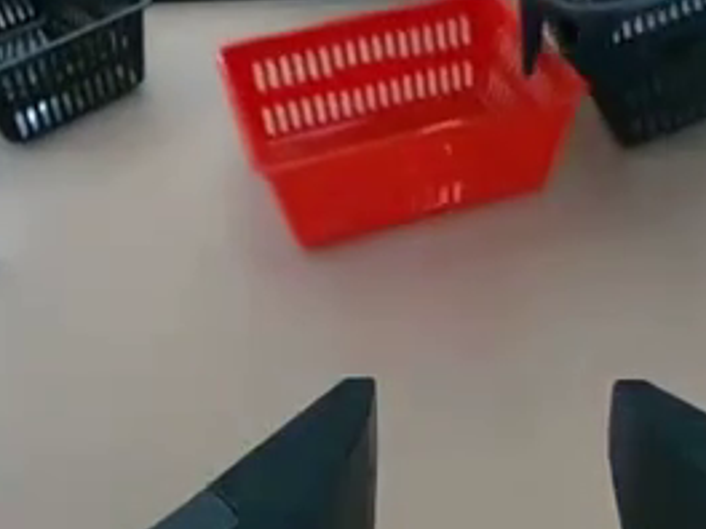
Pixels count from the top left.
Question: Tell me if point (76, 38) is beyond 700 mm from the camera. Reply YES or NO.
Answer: NO

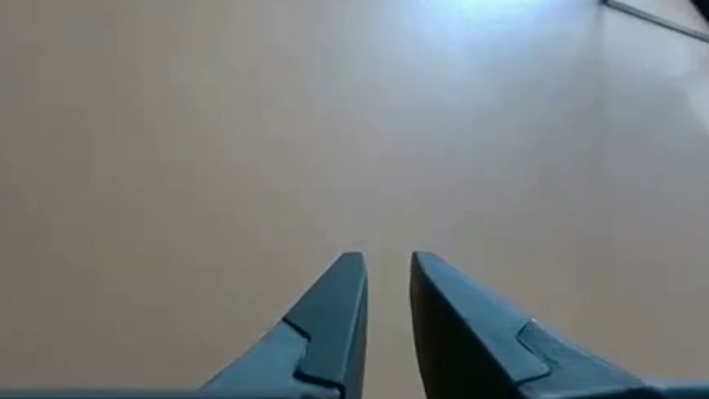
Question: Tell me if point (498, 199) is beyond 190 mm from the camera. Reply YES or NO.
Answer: YES

